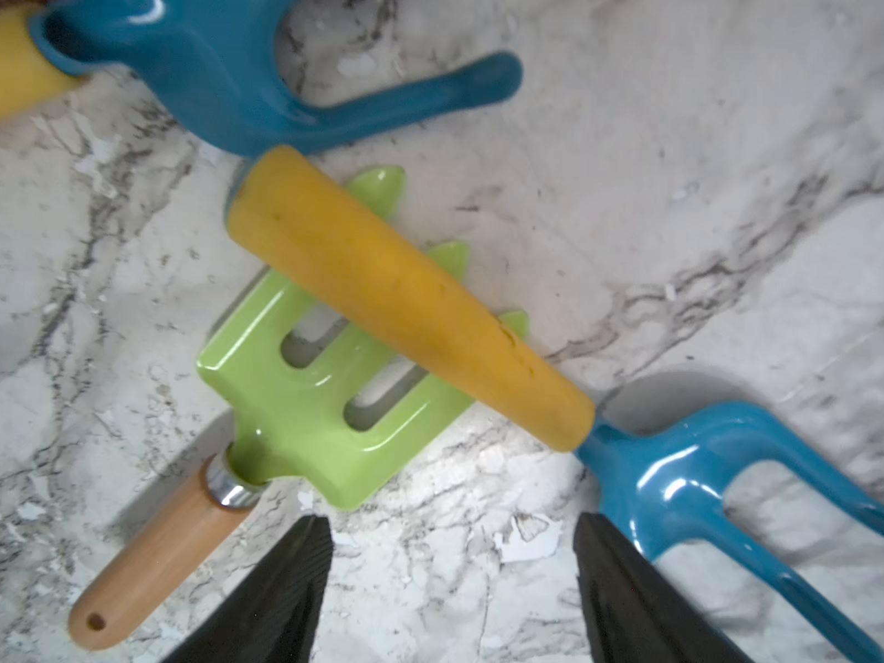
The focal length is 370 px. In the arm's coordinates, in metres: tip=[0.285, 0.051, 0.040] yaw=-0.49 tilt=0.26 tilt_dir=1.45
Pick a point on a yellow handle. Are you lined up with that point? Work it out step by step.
Yellow handle: at (296, 219)
Spot straight below the gripper: (452, 464)
Offset right in the image ≈ -0.032 m
Offset up in the image ≈ 0.075 m
Image right, in the arm's axes = (cos(yaw), sin(yaw)) = (cos(-0.49), sin(-0.49)) = (0.882, -0.471)
Image up, in the arm's axes = (-sin(yaw), cos(yaw)) = (0.471, 0.882)
Move = offset right × image right + offset up × image up = -0.032 × (0.882, -0.471) + 0.075 × (0.471, 0.882) = (0.007, 0.081) m
Goal = tip + move = (0.285, 0.051) + (0.007, 0.081) = (0.292, 0.132) m
Distance to move = √(0.007² + 0.081²) = 0.081 m
Lined up (within 0.02 m)? 0.081 ≥ 0.02, so no
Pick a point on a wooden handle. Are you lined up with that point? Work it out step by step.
Wooden handle: at (193, 523)
Spot straight below the gripper: (452, 464)
Offset right in the image ≈ -0.079 m
Offset up in the image ≈ -0.011 m
Image right, in the arm's axes = (cos(yaw), sin(yaw)) = (cos(-0.49), sin(-0.49)) = (0.882, -0.471)
Image up, in the arm's axes = (-sin(yaw), cos(yaw)) = (0.471, 0.882)
Move = offset right × image right + offset up × image up = -0.079 × (0.882, -0.471) + (-0.011) × (0.471, 0.882) = (-0.075, 0.028) m
Goal = tip + move = (0.285, 0.051) + (-0.075, 0.028) = (0.210, 0.079) m
Distance to move = √((-0.075)² + 0.028²) = 0.080 m
Lined up (within 0.02 m)? 0.080 ≥ 0.02, so no
